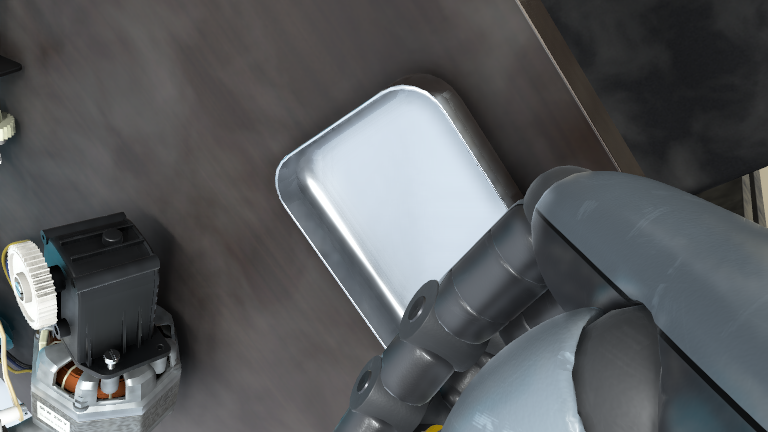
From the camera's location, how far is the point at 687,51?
47.8 centimetres

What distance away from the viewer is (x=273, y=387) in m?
0.378

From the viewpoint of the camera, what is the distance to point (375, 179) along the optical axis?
0.923 ft

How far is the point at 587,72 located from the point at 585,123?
304 millimetres

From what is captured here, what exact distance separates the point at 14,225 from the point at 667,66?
1.535 ft

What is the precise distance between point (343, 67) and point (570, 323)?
196 mm

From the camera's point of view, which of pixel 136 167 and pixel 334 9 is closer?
pixel 334 9

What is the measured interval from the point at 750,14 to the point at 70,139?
446 mm

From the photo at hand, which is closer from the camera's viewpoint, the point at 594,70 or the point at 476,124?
the point at 476,124

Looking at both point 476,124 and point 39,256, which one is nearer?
point 476,124

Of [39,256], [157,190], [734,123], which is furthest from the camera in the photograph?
[734,123]

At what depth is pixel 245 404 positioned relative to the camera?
396 mm

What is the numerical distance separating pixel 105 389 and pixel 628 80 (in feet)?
1.376

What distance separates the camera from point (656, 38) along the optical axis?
0.483 metres

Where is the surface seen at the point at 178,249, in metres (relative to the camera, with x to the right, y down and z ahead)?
(-0.113, 0.018, 0.358)

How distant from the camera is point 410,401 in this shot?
16.3cm

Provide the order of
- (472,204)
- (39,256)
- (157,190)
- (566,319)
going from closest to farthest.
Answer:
(566,319) → (472,204) → (39,256) → (157,190)

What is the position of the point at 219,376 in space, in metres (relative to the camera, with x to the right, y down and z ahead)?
(-0.100, 0.097, 0.395)

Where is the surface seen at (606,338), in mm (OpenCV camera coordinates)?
(29, 16, 84)

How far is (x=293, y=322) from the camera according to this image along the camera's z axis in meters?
0.346

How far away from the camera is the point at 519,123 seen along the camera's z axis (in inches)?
9.64

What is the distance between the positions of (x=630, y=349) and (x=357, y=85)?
20.2 centimetres

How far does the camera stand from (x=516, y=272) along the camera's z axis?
0.463 feet
